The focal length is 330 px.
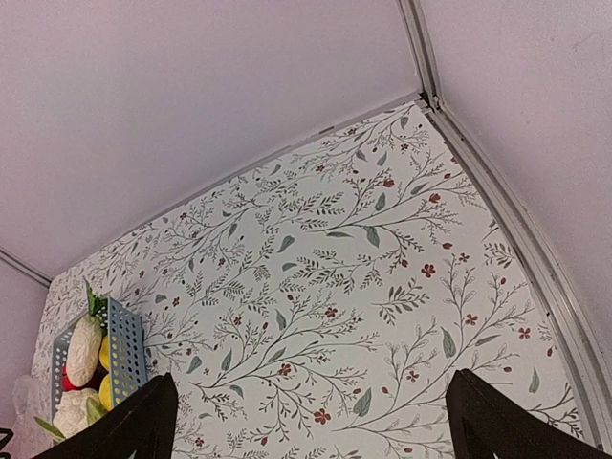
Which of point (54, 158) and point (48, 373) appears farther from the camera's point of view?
point (48, 373)

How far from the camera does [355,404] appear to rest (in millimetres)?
314

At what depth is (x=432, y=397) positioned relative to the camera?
0.286 m

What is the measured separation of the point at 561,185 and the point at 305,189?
0.371 meters

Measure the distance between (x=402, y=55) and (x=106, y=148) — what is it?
1.919 feet

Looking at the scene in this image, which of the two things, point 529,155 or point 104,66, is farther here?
point 104,66

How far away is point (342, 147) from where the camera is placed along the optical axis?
1.776ft

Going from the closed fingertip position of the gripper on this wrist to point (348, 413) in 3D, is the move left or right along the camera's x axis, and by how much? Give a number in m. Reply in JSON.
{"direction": "right", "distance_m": 0.043}

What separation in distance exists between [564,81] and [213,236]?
0.543 metres

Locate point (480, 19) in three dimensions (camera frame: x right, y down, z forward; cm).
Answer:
(19.4, -23.3, 27.8)

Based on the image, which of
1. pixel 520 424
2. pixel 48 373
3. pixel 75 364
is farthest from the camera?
pixel 48 373

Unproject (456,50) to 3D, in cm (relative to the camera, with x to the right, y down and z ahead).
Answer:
(21.2, -25.3, 38.4)

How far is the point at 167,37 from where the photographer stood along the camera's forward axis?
0.422 meters

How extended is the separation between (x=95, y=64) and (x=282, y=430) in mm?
613

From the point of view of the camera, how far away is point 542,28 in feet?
0.617

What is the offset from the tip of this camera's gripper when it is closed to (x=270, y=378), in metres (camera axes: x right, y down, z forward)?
(-0.048, 0.133, 0.278)

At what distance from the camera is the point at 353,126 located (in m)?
0.560

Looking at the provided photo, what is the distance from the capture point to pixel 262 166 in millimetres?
606

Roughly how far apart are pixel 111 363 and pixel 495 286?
1.691ft

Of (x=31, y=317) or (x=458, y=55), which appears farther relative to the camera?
(x=31, y=317)

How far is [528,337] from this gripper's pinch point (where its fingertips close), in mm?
296

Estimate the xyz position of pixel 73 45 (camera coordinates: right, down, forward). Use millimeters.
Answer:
(-387, -301, 382)

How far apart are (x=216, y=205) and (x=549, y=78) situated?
556 mm

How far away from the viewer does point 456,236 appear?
0.371 metres

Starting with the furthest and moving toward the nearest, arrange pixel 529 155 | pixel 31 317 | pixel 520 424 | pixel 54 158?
pixel 31 317 > pixel 54 158 > pixel 529 155 > pixel 520 424

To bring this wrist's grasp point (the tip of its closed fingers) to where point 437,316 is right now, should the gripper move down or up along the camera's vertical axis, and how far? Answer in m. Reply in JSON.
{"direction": "down", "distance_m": 0.045}

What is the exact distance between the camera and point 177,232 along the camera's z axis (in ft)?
2.010
